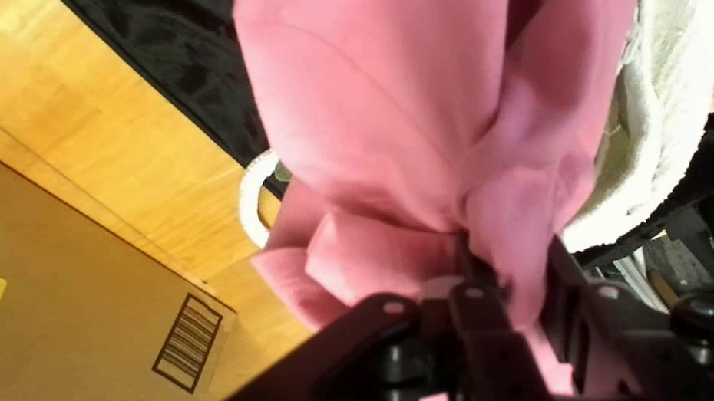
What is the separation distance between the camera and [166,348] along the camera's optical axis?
0.456 metres

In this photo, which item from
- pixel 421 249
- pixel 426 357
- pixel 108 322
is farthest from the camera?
pixel 108 322

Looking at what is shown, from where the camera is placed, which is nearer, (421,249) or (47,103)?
(421,249)

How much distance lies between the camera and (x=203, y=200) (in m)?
0.445

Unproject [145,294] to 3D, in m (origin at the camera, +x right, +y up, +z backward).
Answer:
(-0.168, -0.075, -0.468)

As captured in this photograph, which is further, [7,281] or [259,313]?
[259,313]

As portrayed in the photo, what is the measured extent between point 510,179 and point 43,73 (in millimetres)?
360

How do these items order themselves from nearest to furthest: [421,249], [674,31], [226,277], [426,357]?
[426,357] < [421,249] < [674,31] < [226,277]

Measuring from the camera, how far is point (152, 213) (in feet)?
1.511

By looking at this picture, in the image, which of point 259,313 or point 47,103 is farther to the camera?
point 259,313

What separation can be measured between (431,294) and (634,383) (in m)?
0.055

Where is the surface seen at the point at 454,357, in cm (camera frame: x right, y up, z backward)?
(1.9, -3.0, -10.7)

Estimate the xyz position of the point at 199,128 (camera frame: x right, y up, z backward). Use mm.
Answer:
(-108, 50, -401)

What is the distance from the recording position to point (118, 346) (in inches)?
16.93

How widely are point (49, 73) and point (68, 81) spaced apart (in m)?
0.012

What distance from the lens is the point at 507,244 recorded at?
0.137 metres

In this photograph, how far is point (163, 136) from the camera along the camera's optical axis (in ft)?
1.345

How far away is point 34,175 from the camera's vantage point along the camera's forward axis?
0.448m

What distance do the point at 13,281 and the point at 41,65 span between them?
146mm

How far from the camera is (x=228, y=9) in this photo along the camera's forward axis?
34.0 centimetres

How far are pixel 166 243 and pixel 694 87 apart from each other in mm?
399

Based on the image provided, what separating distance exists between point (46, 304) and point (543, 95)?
386 millimetres

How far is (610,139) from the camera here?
0.797ft
